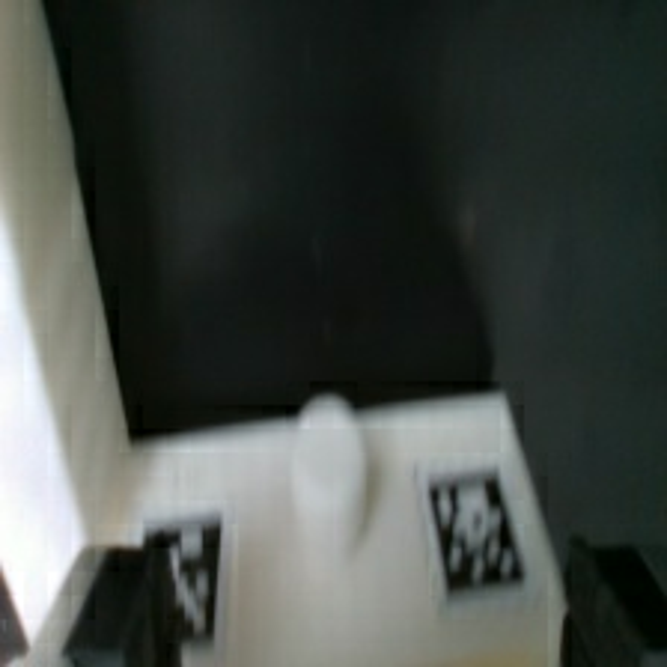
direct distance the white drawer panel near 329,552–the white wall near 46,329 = 6.8 cm
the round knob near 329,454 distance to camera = 10.9 cm
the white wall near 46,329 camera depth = 9.7 cm
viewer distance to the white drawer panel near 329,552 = 11.6 cm
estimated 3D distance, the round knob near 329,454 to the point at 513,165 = 6.4 cm
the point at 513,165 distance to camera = 12.2 cm
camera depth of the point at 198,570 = 11.8 cm
